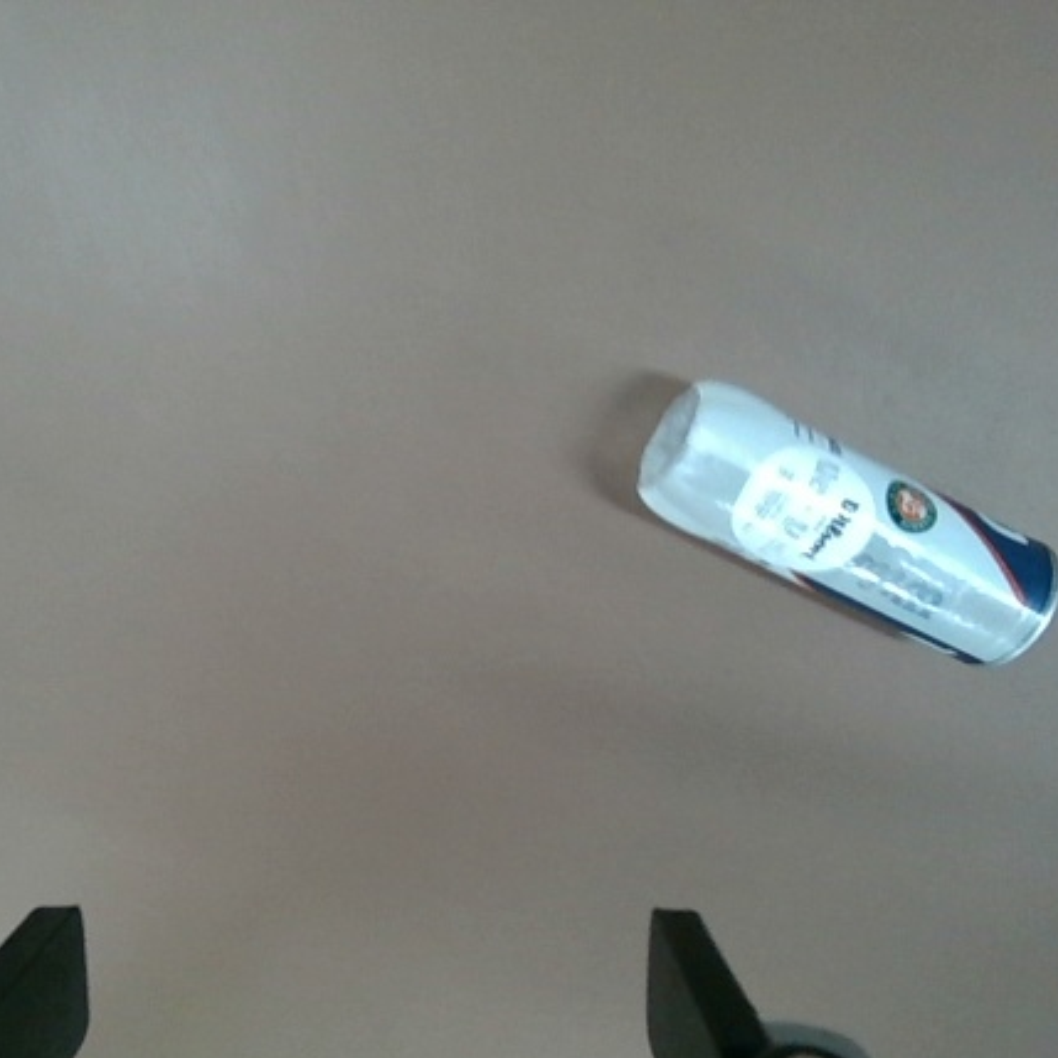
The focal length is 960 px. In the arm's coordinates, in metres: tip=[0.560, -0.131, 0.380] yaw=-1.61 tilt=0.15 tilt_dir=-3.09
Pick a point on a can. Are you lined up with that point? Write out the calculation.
Can: pixel (741, 474)
Where the gripper would land: (398, 553)
Offset right in the image ≈ 0.167 m
Offset up in the image ≈ 0.050 m
Image right, in the arm's axes = (cos(yaw), sin(yaw)) = (cos(-1.61), sin(-1.61)) = (-0.039, -0.999)
Image up, in the arm's axes = (-sin(yaw), cos(yaw)) = (0.999, -0.039)
Move = offset right × image right + offset up × image up = 0.167 × (-0.039, -0.999) + 0.050 × (0.999, -0.039) = (0.043, -0.169) m
Goal = tip + move = (0.560, -0.131) + (0.043, -0.169) = (0.603, -0.300) m
Distance to move = √(0.043² + (-0.169)²) = 0.174 m
Lined up (within 0.02 m)? 0.174 ≥ 0.02, so no
